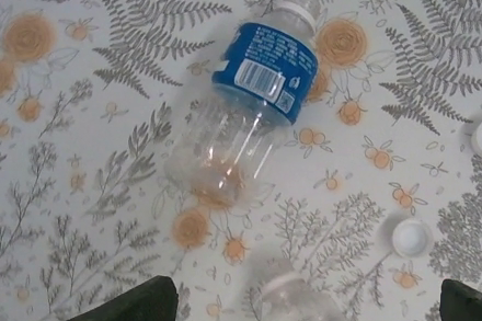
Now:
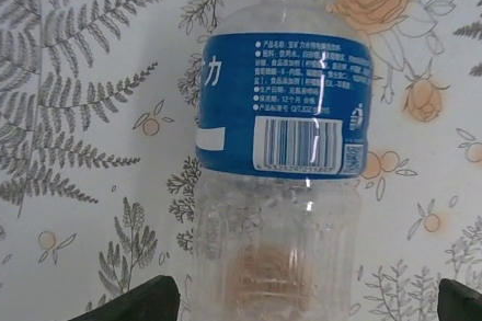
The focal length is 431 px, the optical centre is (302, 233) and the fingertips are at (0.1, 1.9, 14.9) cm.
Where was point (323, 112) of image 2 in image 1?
[277, 68]
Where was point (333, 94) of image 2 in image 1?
[285, 63]
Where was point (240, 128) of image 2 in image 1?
[235, 62]
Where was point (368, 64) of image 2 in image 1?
[311, 62]
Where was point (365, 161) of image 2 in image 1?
[293, 110]
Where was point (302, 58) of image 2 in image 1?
[276, 41]
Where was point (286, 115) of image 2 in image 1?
[258, 62]
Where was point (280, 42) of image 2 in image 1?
[269, 30]
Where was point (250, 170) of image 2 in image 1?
[232, 83]
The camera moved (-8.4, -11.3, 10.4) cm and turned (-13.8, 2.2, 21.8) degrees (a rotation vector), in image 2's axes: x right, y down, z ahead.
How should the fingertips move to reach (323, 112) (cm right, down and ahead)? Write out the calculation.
Same point in image 1: (277, 68)
Lens distortion: small
Without the rotation = (277, 68) rotated by (13.8, -2.2, -21.8) degrees = (167, -36)
Disparity in x = 167 − 323 = -156 px
Pixels from centre = 167 − 302 = -135 px
Depth = (focal length × move right − pixels from centre × move ahead) / disparity = (431 × (-8.4) − (-135) × 10.4) / (-156) = (-3620.4 − (-1404)) / (-156) = -2216.4 / (-156) = 14.2 cm
Right of the camera = (x − centre x) × depth / focal length = (323 − 302) × 14.2 / 431 = 0.7 cm
Down from the camera = (y − centre y) × depth / focal length = (112 − 233) × 14.2 / 431 = -4.0 cm
From the fingertips = (right, down, depth) − fingertips = (0.7, -4.0, 14.2) − (0.1, 1.9, 14.9) = (0.6, -5.9, -0.7) cm
Between the fingers? no
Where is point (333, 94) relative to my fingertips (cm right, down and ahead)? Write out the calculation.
Same point in image 1: (285, 63)
Lens distortion: small
Without the rotation = (285, 63) rotated by (13.8, -2.2, -21.8) degrees = (173, -45)
Disparity in x = 173 − 333 = -160 px
Pixels from centre = 173 − 302 = -129 px
Depth = (focal length × move right − pixels from centre × move ahead) / disparity = (431 × (-8.4) − (-129) × 10.4) / (-160) = (-3620.4 − (-1341.6)) / (-160) = -2278.8 / (-160) = 14.2 cm
Right of the camera = (x − centre x) × depth / focal length = (333 − 302) × 14.2 / 431 = 1.0 cm
Down from the camera = (y − centre y) × depth / focal length = (94 − 233) × 14.2 / 431 = -4.6 cm
From the fingertips = (right, down, depth) − fingertips = (1.0, -4.6, 14.2) − (0.1, 1.9, 14.9) = (0.9, -6.5, -0.7) cm
Between the fingers? no
